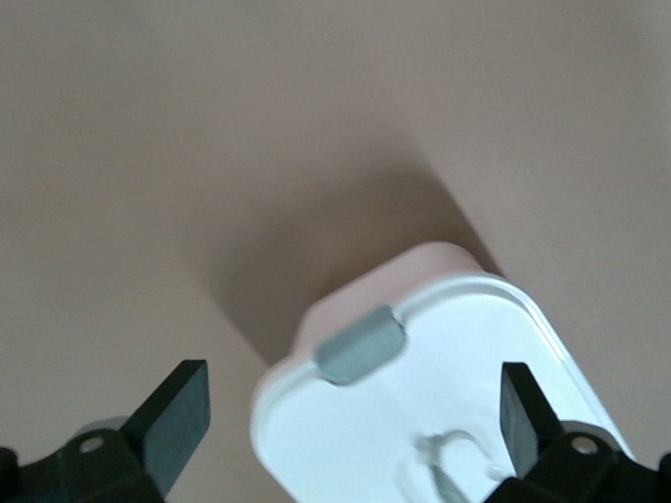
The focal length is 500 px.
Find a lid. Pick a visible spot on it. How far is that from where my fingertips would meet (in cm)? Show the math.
Where the fingertips would meet: pixel (354, 388), depth ≈ 16.4 cm
Lid: pixel (383, 414), depth ≈ 36.3 cm
Forward = object depth - fingertip depth = 36.3 - 16.4 = 19.9 cm
Right of the fingertips ≈ 0.9 cm
Down from the fingertips ≈ 9.4 cm
Total distance = √(forward² + right² + down²) = √(19.9² + 0.9² + 9.4²) = 22.0 cm
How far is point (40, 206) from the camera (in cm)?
46.1
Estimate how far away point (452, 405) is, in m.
0.36
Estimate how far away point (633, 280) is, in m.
0.52
